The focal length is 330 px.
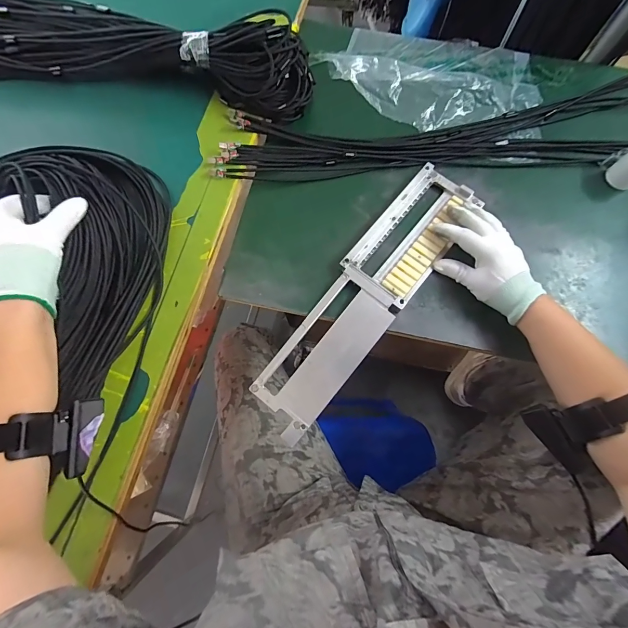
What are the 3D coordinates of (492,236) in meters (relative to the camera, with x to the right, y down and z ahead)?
(0.219, -0.095, 0.406)

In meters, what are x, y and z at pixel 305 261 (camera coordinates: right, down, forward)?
(-0.011, -0.071, 0.445)

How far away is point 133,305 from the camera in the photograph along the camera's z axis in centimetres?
40.9

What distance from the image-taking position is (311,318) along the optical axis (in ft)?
1.392

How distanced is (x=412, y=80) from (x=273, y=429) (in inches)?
23.06

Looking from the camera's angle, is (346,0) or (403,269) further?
(346,0)

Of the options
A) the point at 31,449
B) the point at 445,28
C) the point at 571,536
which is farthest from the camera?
the point at 445,28

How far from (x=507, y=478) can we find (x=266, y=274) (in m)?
0.402

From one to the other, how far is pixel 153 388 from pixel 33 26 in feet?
1.884

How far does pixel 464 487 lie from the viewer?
0.446 meters

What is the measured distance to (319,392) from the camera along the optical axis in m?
0.411

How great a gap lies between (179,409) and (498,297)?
66.2cm

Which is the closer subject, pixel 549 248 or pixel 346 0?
pixel 549 248

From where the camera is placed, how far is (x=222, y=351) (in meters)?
0.642

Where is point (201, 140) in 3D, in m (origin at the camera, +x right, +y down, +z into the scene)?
(-0.162, -0.251, 0.478)

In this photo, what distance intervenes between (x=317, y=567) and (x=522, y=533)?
0.294 meters

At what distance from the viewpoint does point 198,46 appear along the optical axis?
17.58 inches

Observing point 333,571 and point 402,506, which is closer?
point 333,571

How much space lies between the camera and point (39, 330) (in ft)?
0.985

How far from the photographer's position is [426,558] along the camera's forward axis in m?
0.262

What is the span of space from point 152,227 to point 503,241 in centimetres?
44.7

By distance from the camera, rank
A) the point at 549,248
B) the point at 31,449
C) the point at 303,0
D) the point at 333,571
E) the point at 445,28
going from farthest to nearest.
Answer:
the point at 445,28
the point at 303,0
the point at 549,248
the point at 31,449
the point at 333,571

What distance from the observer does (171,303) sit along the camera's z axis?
0.416m
